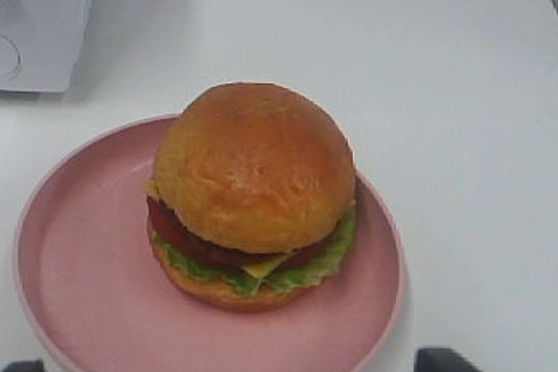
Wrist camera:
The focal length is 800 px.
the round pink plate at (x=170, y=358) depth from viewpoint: 0.408 metres
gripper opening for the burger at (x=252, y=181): 0.109 metres
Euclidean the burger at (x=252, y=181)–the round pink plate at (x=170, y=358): 0.101 metres
